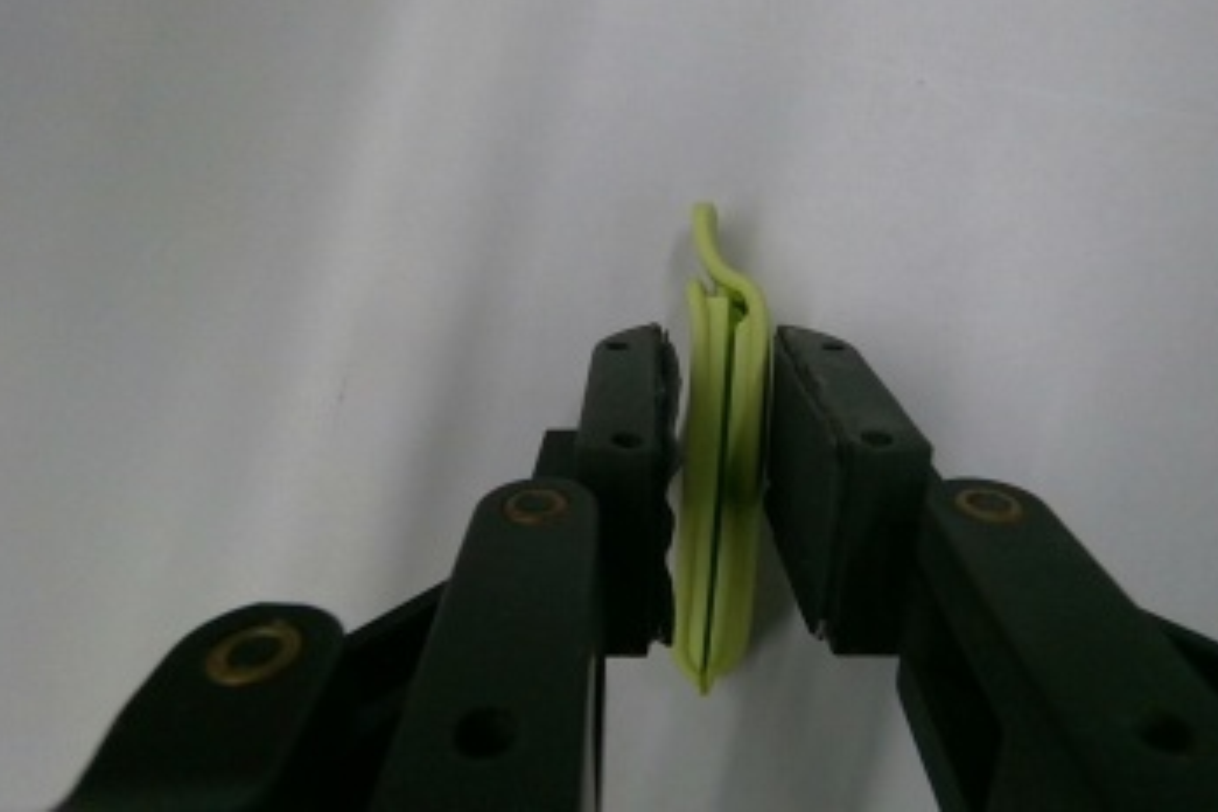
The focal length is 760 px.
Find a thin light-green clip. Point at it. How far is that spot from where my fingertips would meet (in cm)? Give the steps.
Where the fingertips would meet: at (733, 442), depth ≈ 11.4 cm
Thin light-green clip: at (715, 526), depth ≈ 9.5 cm
Forward = object depth - fingertip depth = 9.5 - 11.4 = -1.9 cm
Right of the fingertips ≈ -0.4 cm
Down from the fingertips ≈ 0.9 cm
Total distance = √(forward² + right² + down²) = √((-1.9)² + (-0.4)² + 0.9²) = 2.1 cm
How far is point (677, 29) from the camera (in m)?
0.119
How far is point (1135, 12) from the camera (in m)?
0.109
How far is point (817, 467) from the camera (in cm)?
7.9
